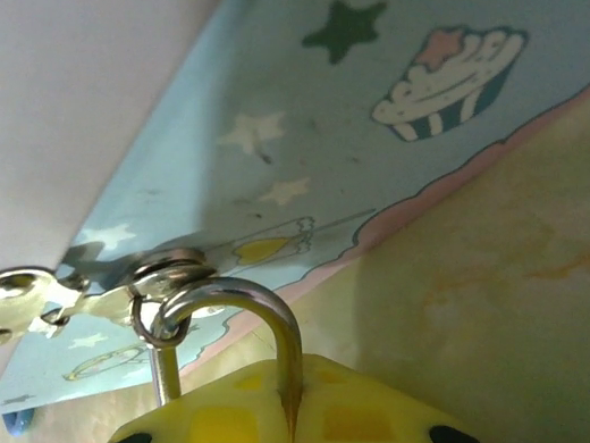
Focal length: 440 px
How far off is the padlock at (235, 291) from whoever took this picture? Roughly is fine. about 0.08 meters
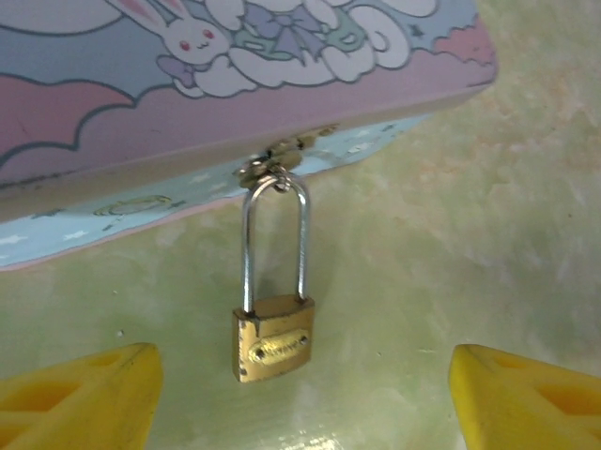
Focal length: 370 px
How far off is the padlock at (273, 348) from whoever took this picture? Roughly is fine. about 0.13 meters
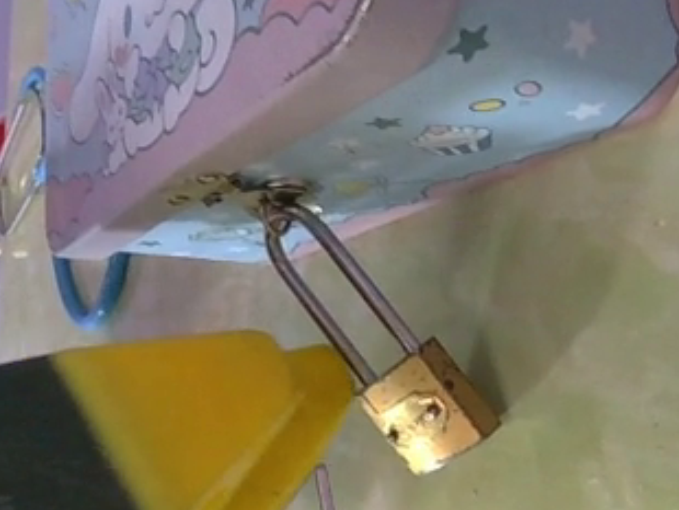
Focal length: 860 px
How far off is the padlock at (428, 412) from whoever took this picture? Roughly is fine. about 0.19 meters
